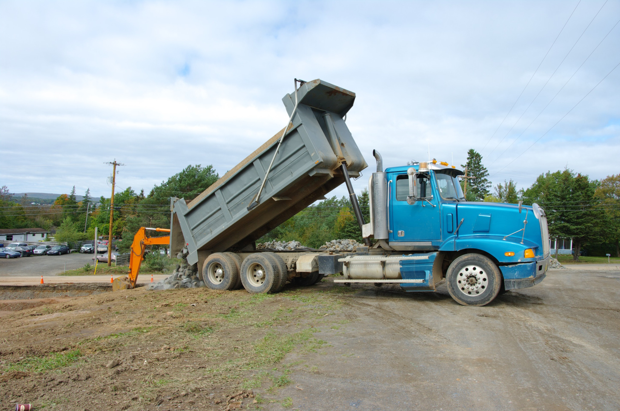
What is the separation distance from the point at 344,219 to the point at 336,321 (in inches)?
1632

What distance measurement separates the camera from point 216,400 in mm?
3293

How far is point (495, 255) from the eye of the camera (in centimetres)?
709

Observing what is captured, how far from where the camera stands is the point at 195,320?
21.0ft

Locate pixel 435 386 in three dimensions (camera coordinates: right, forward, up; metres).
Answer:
(1.17, 3.70, -1.69)

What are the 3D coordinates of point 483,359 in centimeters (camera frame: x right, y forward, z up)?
(195, 445, -173)

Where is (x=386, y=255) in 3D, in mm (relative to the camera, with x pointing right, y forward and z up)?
(1614, 8398, -1069)

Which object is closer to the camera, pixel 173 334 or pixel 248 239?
pixel 173 334

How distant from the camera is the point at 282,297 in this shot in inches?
338

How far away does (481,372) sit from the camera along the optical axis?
405 cm

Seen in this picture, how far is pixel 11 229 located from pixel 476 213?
86.8m

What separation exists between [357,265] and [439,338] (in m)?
3.13

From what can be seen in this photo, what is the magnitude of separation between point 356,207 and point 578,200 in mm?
34172

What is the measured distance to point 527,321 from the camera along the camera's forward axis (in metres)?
6.21

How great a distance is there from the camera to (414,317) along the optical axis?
6.54 m

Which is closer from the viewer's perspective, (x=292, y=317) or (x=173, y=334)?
(x=173, y=334)

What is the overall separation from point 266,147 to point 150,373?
5419 mm

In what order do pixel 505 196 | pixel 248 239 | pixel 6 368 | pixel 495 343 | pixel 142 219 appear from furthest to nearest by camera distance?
pixel 505 196 > pixel 142 219 > pixel 248 239 > pixel 495 343 > pixel 6 368

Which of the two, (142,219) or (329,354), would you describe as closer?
(329,354)

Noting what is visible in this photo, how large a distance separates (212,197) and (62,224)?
2245 inches

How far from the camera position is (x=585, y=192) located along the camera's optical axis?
35.0m

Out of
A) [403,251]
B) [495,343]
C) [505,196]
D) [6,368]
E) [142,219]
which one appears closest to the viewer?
[6,368]

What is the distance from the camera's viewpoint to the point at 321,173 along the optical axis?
26.5 feet
